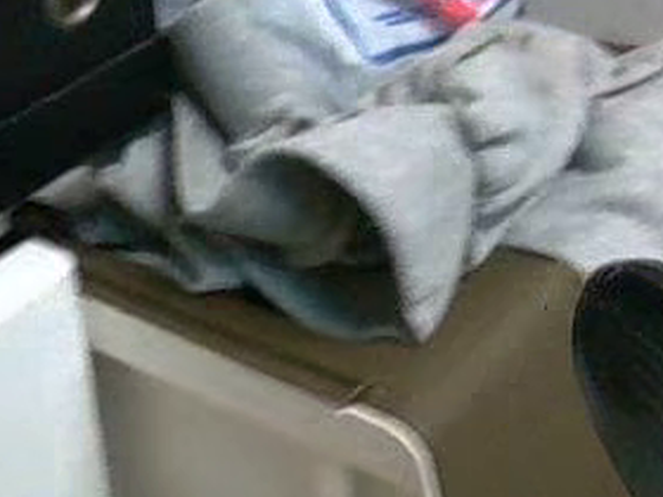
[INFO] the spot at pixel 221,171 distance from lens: 34.1 cm
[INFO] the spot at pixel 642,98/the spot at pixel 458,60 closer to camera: The spot at pixel 458,60
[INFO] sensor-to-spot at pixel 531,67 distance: 36.5 cm
